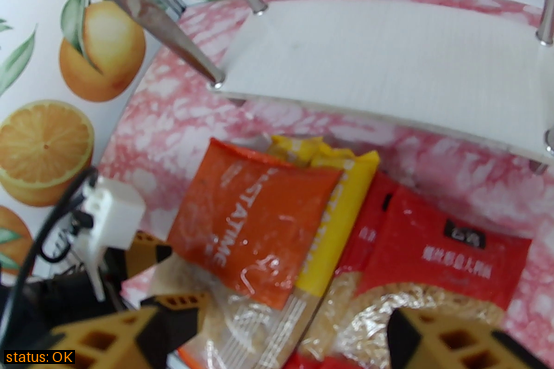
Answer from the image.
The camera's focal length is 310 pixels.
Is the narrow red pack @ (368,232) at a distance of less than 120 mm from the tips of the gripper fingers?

No

